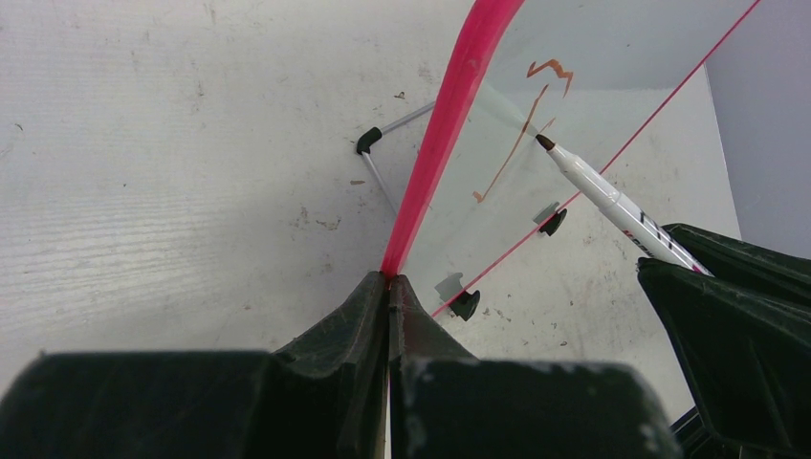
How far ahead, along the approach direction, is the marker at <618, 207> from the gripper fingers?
1.9 cm
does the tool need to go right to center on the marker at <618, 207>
yes
